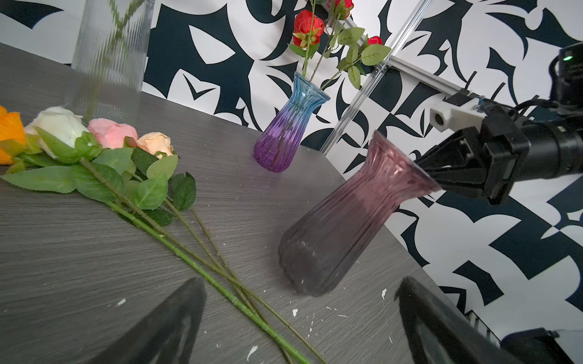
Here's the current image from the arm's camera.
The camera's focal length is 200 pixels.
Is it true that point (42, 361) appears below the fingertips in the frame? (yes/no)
yes
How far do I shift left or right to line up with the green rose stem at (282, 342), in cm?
left: 1.7cm
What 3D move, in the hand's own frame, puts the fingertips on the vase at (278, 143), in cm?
left: 4.4cm, then down: 7.5cm, then forward: 42.4cm
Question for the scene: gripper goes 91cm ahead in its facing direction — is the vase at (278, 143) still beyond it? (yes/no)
no
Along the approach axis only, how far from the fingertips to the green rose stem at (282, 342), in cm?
6.7cm
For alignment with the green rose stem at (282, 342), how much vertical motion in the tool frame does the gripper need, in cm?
down: 17.8cm
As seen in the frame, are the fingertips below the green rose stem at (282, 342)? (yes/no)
no
